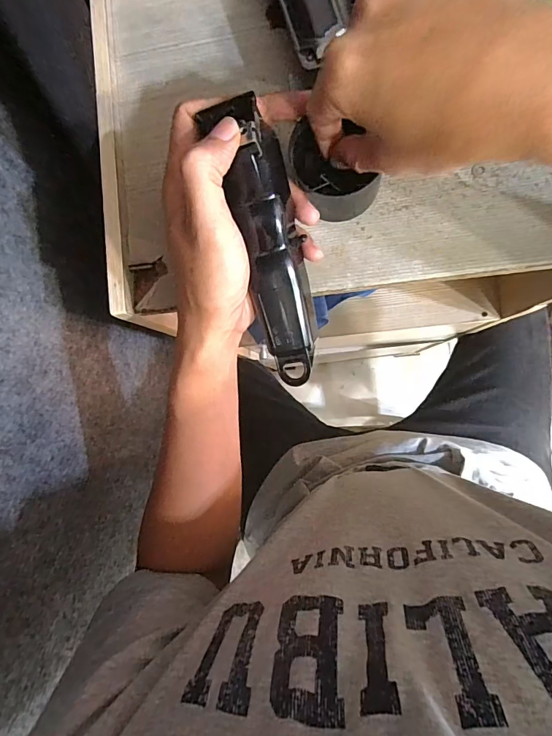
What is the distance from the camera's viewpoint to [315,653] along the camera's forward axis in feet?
0.74

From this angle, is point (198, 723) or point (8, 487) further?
point (8, 487)

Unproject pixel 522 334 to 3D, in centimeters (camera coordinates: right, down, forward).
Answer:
(37.7, -5.2, 63.3)

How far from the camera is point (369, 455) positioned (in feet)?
1.82

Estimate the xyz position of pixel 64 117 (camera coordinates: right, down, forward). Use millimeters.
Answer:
(-202, -239, 395)

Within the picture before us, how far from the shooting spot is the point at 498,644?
0.21m

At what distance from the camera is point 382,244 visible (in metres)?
0.30

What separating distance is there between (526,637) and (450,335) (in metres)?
0.61

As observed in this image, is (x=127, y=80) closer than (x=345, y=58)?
No

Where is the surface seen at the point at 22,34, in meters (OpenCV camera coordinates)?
(-0.207, -0.271, 0.337)

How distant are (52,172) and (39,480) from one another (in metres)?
0.31

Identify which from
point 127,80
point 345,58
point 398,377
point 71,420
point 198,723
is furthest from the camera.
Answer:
point 398,377

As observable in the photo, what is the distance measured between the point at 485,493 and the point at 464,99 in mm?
329

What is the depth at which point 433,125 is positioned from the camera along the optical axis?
7.16 inches

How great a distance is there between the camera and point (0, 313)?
349mm

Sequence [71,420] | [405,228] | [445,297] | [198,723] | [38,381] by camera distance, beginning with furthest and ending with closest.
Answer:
[445,297] → [71,420] → [38,381] → [405,228] → [198,723]

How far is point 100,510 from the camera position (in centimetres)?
46.0

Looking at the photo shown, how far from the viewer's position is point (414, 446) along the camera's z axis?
1.793 feet

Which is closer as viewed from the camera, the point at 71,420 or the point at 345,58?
the point at 345,58

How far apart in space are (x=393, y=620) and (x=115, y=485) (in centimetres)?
36.3

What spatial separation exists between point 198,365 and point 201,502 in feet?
0.45

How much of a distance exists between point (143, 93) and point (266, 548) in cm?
38.3

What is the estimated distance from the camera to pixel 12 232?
375 mm
